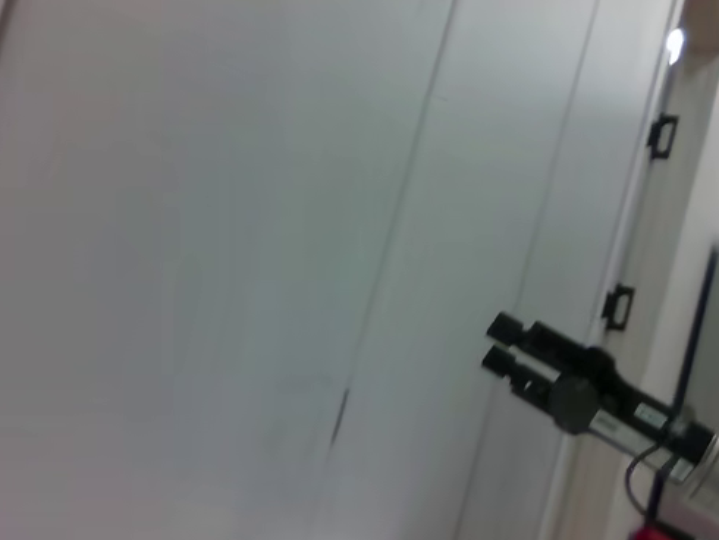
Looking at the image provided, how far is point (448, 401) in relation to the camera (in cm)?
84.0

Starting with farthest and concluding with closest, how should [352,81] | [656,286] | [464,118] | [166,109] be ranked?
[656,286] → [464,118] → [352,81] → [166,109]

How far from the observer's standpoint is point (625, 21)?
1060 millimetres

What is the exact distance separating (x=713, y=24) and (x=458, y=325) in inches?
31.14

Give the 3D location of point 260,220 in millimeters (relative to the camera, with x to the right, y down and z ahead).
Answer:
(-57, -28, 510)

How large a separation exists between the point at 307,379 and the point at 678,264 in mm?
927

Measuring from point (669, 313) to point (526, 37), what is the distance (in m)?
0.707

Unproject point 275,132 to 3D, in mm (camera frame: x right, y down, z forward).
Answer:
(-47, -77, 500)

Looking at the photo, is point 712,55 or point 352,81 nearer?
point 352,81

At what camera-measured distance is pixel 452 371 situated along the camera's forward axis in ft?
2.724

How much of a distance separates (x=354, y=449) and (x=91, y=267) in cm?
32.8

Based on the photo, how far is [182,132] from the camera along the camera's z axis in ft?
1.439

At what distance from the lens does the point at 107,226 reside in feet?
1.359

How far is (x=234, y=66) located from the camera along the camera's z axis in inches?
18.00

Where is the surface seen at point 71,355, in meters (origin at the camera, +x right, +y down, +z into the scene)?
(-0.135, 0.040, 0.418)

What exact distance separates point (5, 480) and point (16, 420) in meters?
0.029

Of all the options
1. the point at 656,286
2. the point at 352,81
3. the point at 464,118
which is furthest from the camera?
the point at 656,286

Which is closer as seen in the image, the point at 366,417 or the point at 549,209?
the point at 366,417

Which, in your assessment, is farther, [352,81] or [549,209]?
[549,209]

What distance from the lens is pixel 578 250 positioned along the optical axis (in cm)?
110.9

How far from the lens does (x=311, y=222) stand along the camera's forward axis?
1.816 ft

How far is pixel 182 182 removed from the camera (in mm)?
448

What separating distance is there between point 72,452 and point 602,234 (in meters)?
0.886
